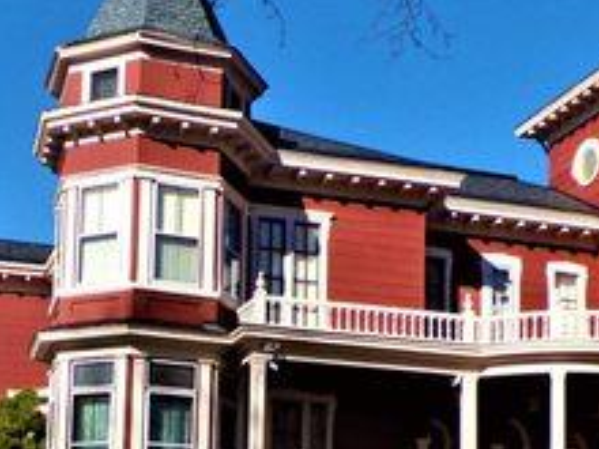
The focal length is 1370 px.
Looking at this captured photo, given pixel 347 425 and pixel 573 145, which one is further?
pixel 573 145

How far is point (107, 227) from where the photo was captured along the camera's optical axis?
2327 centimetres

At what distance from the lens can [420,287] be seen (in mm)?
26370

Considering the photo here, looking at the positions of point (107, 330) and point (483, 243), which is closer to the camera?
point (107, 330)

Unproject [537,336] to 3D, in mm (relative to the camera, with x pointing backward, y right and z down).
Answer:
(-24866, 4291, 2020)

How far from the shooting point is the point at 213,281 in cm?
2329

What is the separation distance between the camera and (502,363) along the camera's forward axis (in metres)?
23.8

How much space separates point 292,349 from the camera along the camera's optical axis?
75.4 feet

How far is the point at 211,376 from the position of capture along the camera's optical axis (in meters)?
22.9

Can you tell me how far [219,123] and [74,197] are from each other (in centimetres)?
279

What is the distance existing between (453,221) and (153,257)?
761 centimetres

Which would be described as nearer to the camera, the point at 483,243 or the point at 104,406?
the point at 104,406

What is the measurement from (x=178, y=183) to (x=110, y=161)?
1.23 metres

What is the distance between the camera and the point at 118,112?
23.2 meters

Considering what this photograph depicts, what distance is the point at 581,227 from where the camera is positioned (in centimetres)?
2925

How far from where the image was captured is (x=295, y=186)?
25.8 m

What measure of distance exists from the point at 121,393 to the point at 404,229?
7.07m

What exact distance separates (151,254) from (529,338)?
6.91 m

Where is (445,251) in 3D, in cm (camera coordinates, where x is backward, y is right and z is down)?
(-2790, 294, 56)

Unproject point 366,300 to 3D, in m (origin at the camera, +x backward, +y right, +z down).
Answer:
(-25.87, 1.25, 1.44)

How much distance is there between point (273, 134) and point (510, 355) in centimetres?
627
